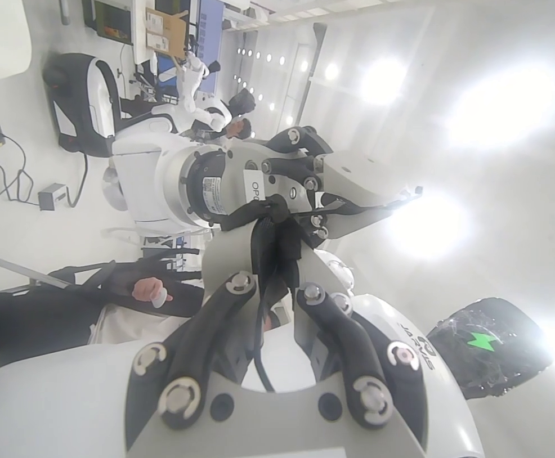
* **farther of point x=83, y=194 and point x=460, y=200:** point x=460, y=200
* **more distant of point x=548, y=146 / point x=454, y=84:** point x=454, y=84
* **extra camera distance point x=361, y=136 compared to point x=484, y=234:** 1.58 m
* **depth to point x=497, y=148:** 3.34 m
* **true distance point x=484, y=234 to point x=361, y=136:** 2.77 m
